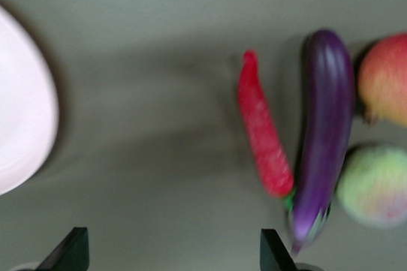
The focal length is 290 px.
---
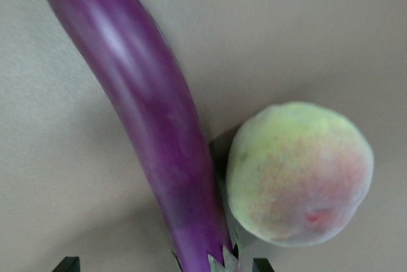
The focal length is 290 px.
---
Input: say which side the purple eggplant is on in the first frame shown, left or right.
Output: right
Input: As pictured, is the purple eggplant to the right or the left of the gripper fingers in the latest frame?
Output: left
